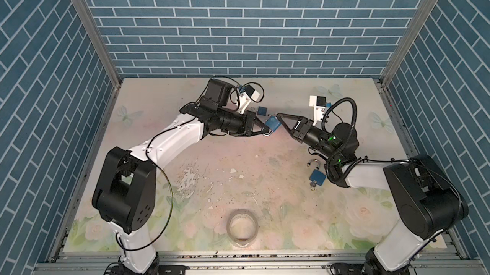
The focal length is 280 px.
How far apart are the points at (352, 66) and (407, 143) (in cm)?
38.0
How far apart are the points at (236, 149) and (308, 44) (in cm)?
50.8
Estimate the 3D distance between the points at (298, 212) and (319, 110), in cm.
33.0
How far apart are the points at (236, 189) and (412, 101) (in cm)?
76.1
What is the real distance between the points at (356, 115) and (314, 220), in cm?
38.8
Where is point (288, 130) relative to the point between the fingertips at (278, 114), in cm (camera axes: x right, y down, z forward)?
2.6, 4.3, -3.4
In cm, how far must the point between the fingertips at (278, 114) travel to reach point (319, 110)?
12.1
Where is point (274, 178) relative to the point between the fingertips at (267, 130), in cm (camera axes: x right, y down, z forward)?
3.6, 17.3, 11.9
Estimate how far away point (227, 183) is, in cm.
93.6
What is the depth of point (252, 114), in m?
0.766
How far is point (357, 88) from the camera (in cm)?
122.6
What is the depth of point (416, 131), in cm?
107.0
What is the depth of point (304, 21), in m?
1.043
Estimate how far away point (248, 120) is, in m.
0.751
